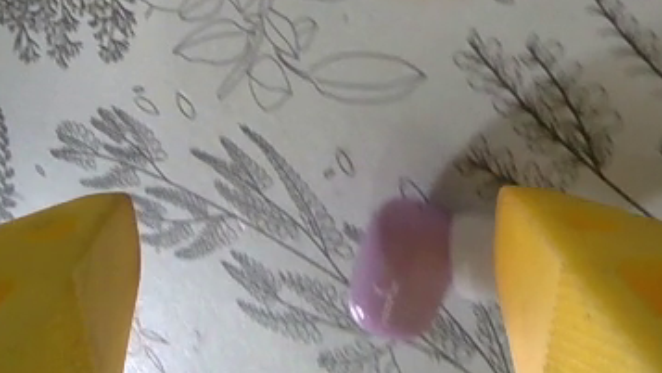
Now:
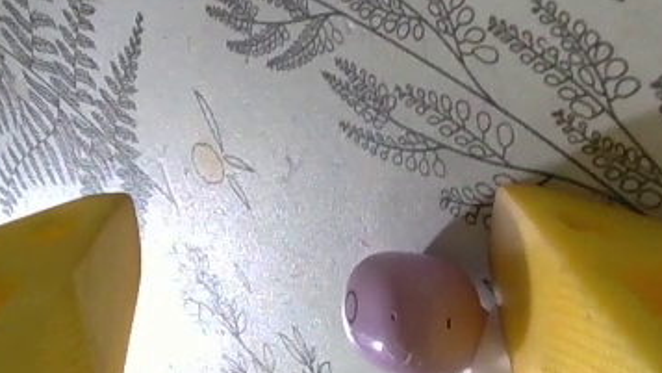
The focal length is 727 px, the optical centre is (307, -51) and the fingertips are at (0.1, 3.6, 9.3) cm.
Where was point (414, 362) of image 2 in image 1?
out of view
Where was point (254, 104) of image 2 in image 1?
[166, 287]
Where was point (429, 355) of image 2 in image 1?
out of view
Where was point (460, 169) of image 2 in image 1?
[332, 337]
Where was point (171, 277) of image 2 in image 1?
out of view
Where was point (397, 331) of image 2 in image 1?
out of view
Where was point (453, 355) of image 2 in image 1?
out of view
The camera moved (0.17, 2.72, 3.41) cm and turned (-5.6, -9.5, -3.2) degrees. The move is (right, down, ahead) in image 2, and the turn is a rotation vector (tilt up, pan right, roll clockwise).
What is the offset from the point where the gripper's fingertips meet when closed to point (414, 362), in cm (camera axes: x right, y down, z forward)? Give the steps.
In image 1: out of view, so can't triangulate
Depth by eye ≈ 9.3 cm
Right of the camera = (x - centre x) * depth / focal length = (414 - 307) * 9.3 / 727 = 1.4 cm
Down from the camera = (y - centre y) * depth / focal length = (362 - (-51)) * 9.3 / 727 = 5.3 cm
Offset = (right, down, depth) - fingertips = (1.4, 5.3, 9.3) - (0.1, 3.6, 9.3) = (1.3, 1.7, 0.0) cm
Would the fingertips close on that exact spot? maybe
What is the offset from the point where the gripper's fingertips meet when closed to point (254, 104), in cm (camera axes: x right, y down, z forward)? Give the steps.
In image 1: (166, 287)
Lens distortion: small
Corrected for the turn = (166, 287) rotated by (5.6, 9.5, 3.2) degrees = (276, 194)
Disparity in y = 194 - 104 = 90 px
Pixels from centre = 194 - (-51) = 245 px
Depth = (focal length * move down - pixels from centre * move ahead) / disparity = (727 * 2.72 - 245 * 3.41) / 90 = (1977.44 - 835.45) / 90 = 1141.99 / 90 = 12.7 cm
Right of the camera = (x - centre x) * depth / focal length = (254 - 307) * 12.7 / 727 = -0.9 cm
Down from the camera = (y - centre y) * depth / focal length = (104 - (-51)) * 12.7 / 727 = 2.7 cm
Offset = (right, down, depth) - fingertips = (-0.9, 2.7, 12.7) - (0.1, 3.6, 9.3) = (-1.0, -0.9, 3.4) cm
Would the fingertips close on that exact spot? no
